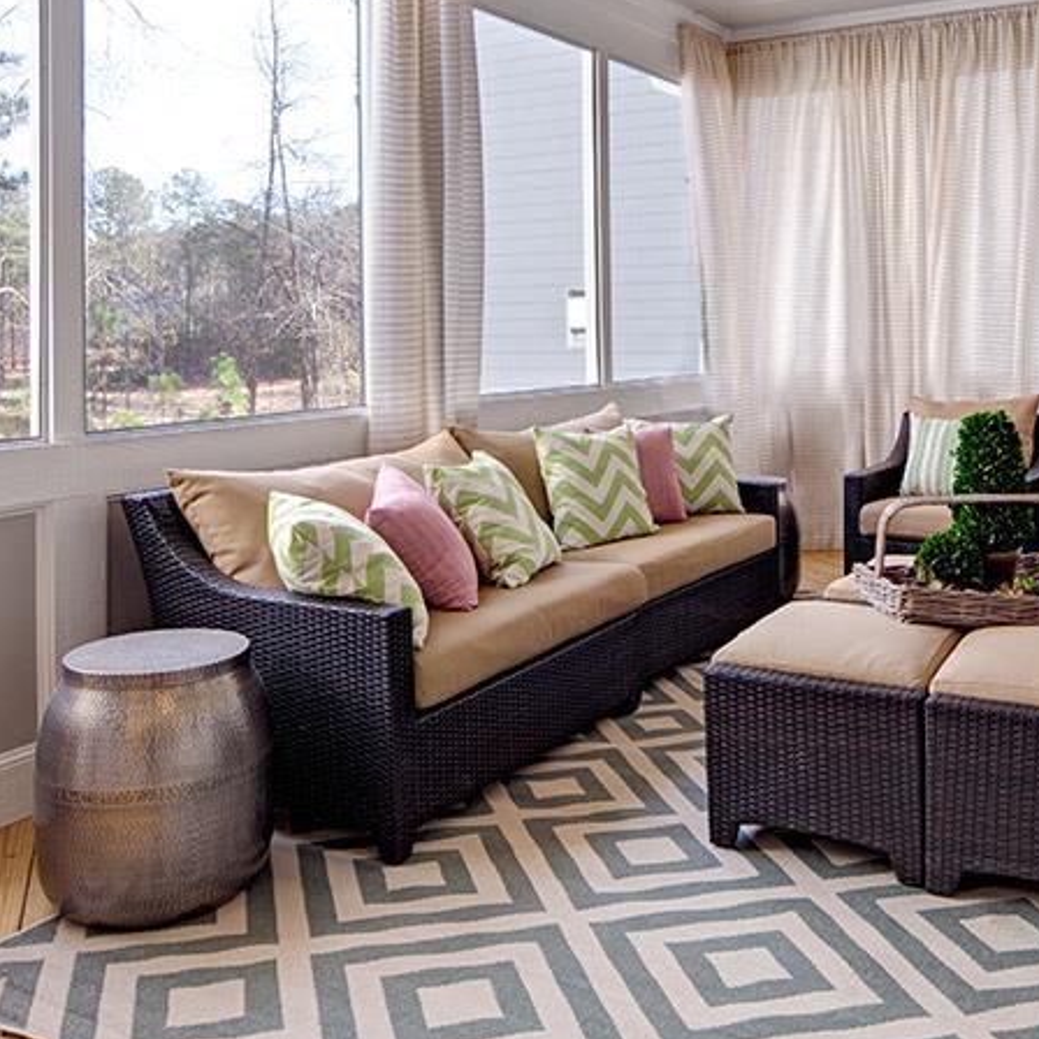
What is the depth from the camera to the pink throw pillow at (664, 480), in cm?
453.5
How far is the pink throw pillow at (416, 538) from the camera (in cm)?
316.4
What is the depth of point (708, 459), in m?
4.723
